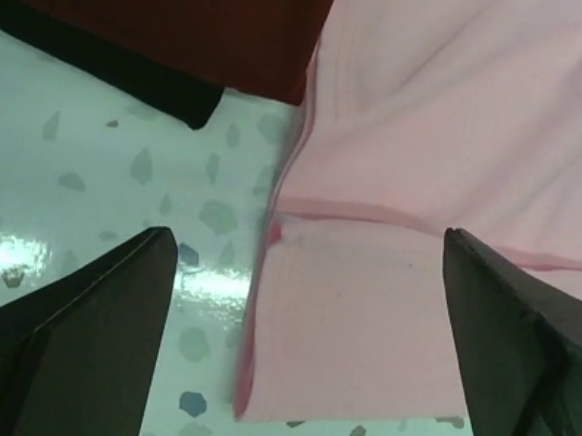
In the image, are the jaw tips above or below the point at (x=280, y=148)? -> below
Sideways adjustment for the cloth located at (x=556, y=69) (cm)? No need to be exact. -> right: 14
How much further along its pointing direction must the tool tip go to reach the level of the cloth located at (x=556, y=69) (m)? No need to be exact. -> 0.18
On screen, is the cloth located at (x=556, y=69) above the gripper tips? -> yes
